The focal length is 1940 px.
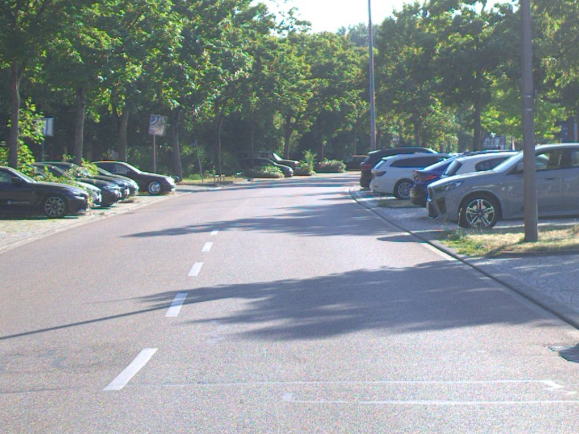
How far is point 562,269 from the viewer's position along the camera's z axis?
83.8 feet

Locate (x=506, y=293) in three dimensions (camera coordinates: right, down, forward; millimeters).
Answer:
(2450, 856, 21940)

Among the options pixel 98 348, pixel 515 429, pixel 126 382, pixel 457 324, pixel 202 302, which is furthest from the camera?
pixel 202 302

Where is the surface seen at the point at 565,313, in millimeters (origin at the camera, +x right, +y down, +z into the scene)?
(2729, 948, 19168)

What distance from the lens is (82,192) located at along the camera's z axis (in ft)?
178

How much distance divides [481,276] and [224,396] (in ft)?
41.1

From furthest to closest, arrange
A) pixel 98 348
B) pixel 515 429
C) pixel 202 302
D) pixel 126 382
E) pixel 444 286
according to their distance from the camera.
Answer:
pixel 444 286, pixel 202 302, pixel 98 348, pixel 126 382, pixel 515 429

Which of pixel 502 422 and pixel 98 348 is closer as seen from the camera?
pixel 502 422

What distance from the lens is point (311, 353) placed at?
15.8m

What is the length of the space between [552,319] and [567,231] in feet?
48.4

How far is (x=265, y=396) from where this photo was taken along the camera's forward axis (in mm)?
12878

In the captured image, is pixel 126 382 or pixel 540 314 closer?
pixel 126 382

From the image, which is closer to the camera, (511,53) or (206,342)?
(206,342)

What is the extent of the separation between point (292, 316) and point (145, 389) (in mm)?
6042

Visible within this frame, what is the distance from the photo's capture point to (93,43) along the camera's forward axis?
189 ft

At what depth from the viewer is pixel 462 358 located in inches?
603

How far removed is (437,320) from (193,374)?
4.93 meters

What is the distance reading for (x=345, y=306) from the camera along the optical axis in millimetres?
20213

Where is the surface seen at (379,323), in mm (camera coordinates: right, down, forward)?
(854, 1006, 18452)

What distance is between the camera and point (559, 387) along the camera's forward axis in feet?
43.5

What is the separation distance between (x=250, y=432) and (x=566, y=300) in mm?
9770

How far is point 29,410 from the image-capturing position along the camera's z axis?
1261 cm

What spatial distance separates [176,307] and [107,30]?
127ft
